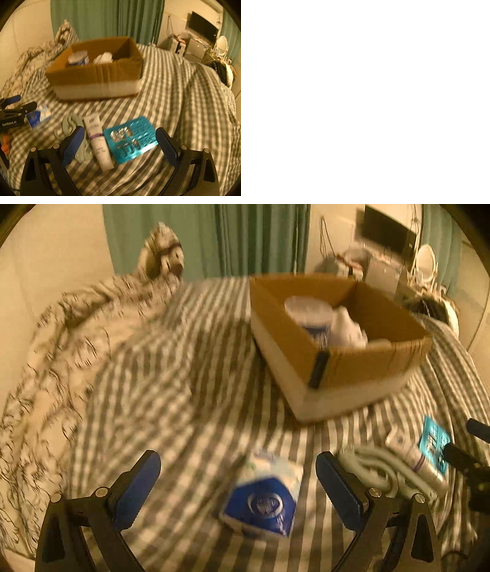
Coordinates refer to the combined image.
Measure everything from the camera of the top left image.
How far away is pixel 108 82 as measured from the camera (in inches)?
7.12

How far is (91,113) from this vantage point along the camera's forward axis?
204 mm

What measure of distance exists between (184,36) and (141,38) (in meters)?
0.92

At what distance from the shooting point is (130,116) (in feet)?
0.61

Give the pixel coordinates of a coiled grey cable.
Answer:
[70, 126]

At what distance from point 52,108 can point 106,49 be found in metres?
0.26

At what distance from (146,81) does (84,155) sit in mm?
255

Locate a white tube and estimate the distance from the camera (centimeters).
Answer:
(98, 141), 14.1 centimeters

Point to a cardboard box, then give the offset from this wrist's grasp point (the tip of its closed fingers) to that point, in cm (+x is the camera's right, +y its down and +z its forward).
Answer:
(96,78), offset (-4.6, -7.9, 4.0)

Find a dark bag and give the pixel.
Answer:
(221, 71)

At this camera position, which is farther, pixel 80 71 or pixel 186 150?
pixel 80 71

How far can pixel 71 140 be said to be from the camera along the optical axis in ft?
0.24

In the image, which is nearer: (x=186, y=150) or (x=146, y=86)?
(x=186, y=150)

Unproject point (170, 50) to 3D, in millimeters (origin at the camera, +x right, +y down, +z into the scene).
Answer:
(872, -876, 1260)

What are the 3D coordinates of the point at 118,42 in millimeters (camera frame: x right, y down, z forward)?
(-7, -200, 271)

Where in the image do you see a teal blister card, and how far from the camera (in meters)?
(131,139), 0.153 meters

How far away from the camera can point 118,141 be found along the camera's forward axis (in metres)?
0.15

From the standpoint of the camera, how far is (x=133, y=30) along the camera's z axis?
1.56 meters

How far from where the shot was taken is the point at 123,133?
0.16 meters

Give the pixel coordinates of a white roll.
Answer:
(78, 58)

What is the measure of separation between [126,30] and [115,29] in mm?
228

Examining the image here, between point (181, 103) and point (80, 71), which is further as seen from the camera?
point (181, 103)

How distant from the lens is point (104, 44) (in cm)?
27.2
